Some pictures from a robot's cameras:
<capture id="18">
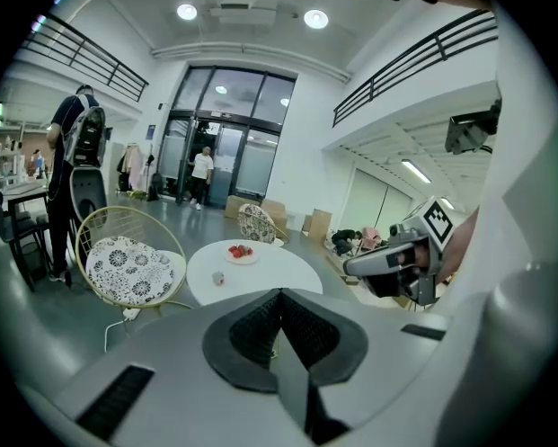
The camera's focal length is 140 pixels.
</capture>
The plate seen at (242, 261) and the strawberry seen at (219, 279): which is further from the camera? the plate
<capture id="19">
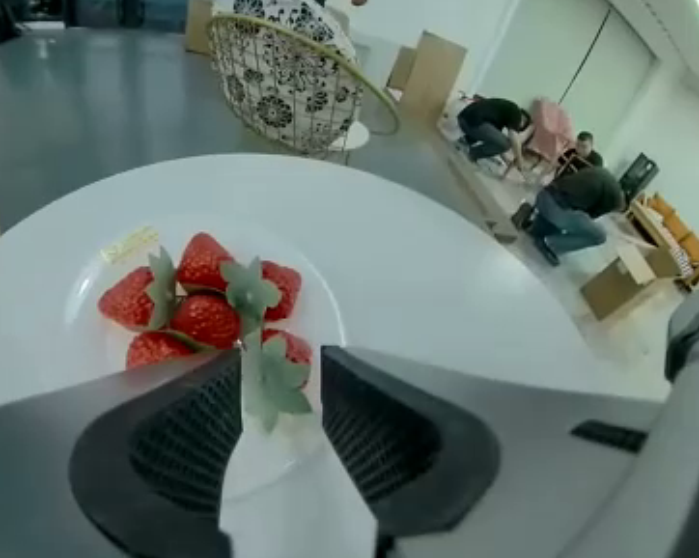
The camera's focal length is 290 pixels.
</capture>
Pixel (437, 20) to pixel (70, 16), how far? 4.14 m
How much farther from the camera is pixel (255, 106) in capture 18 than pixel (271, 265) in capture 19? 2.96 m
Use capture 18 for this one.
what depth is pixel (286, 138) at 3.29 m
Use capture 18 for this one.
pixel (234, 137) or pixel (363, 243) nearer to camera pixel (234, 137)
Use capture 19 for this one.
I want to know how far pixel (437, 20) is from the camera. 2.35 m
